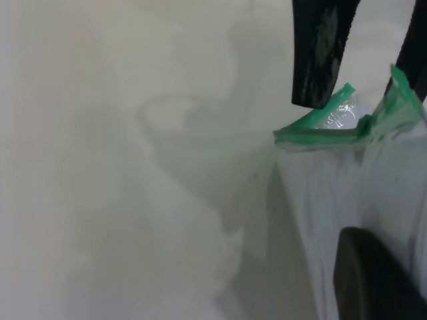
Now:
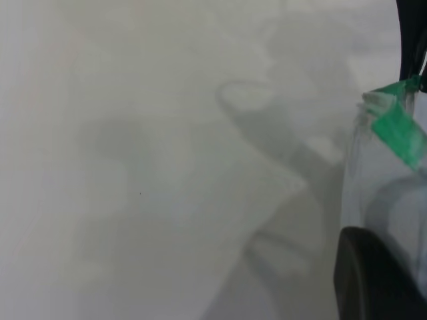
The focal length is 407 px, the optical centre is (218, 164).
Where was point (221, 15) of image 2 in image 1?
[176, 24]
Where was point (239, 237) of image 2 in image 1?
[211, 273]
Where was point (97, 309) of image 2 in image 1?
out of view
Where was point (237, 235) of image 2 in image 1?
[209, 271]
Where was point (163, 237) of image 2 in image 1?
[129, 284]
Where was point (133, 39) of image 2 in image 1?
[82, 60]
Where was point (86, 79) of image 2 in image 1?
[33, 112]
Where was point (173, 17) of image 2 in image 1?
[124, 32]
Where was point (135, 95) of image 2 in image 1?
[88, 124]
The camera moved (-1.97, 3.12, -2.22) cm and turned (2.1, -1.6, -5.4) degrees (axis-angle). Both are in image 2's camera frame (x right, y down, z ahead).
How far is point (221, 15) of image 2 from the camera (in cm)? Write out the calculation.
Match in image 1: (176, 24)
Lens distortion: small
Corrected for the turn = (176, 24) rotated by (-2.1, 1.6, 5.4) degrees = (200, 38)
Shift in y = 38 - 15 = 23 px
Pixels from centre = 38 - 164 = -126 px
Depth = (focal length × move down - pixels from centre × move ahead) / shift = (407 × 3.12 - (-126) × (-2.22)) / 23 = (1269.84 - 279.72) / 23 = 990.12 / 23 = 43.0 cm
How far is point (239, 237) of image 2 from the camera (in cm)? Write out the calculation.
Match in image 1: (211, 273)
Lens distortion: small
Corrected for the turn = (211, 273) rotated by (-2.1, 1.6, 5.4) degrees = (211, 288)
Shift in y = 288 - 237 = 51 px
Pixels from centre = 288 - 164 = 124 px
Depth = (focal length × move down - pixels from centre × move ahead) / shift = (407 × 3.12 - 124 × (-2.22)) / 51 = (1269.84 - (-275.28)) / 51 = 1545.12 / 51 = 30.3 cm
